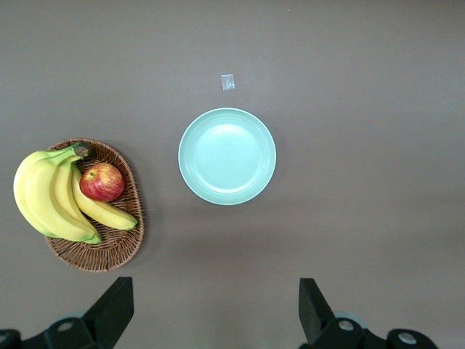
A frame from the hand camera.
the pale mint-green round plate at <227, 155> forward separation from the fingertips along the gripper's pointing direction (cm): 43.3
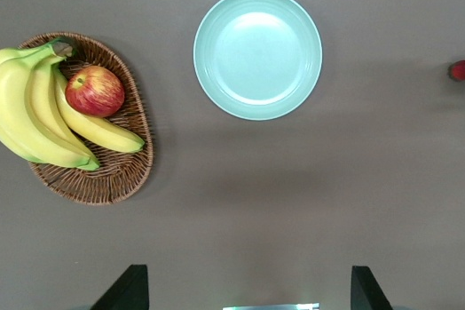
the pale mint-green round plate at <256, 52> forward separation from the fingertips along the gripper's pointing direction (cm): 39.8
